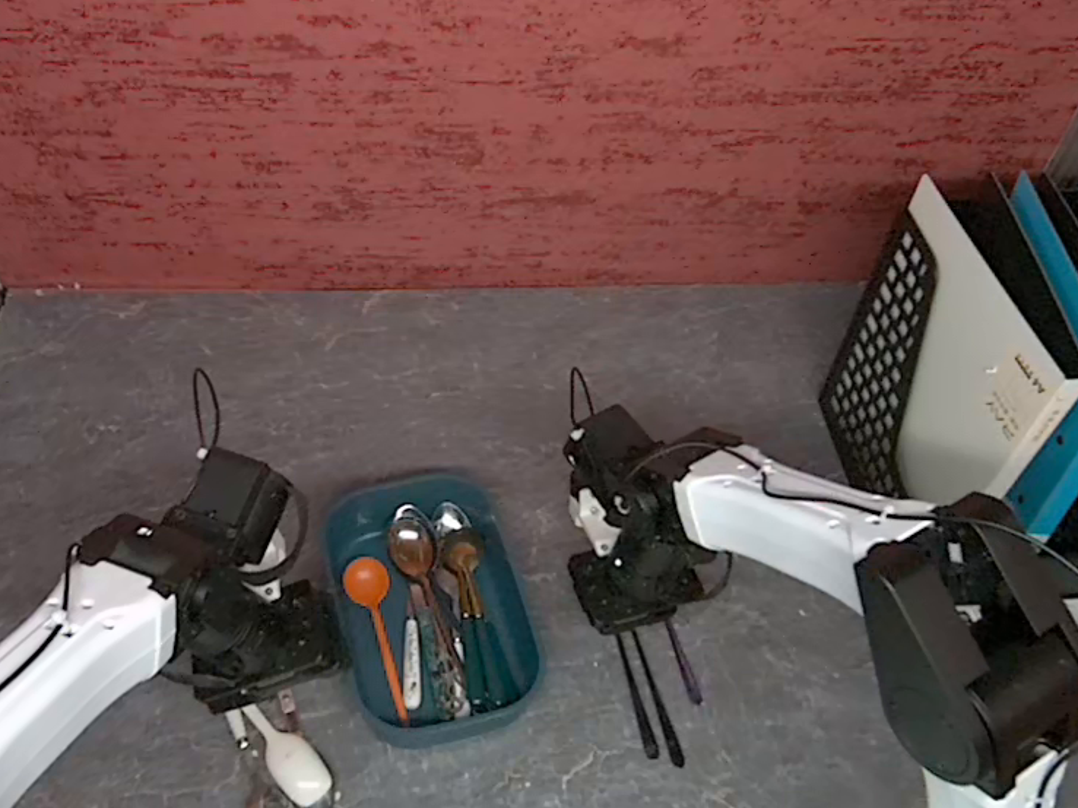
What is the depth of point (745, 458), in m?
0.704
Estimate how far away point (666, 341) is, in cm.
119.6
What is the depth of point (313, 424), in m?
1.117
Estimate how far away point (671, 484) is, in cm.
71.8
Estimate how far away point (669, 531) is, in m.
0.736
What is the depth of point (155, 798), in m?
0.869
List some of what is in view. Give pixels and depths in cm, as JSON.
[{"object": "orange plastic spoon", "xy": [368, 583], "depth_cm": 98.1}, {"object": "white handle steel spoon", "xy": [414, 544], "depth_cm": 99.0}, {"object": "black folder", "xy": [991, 211], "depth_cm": 88.9}, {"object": "white folder", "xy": [988, 374], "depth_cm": 82.9}, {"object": "black mesh file rack", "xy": [859, 393], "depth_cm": 104.3}, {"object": "teal plastic storage box", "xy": [358, 516], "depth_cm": 96.5}]
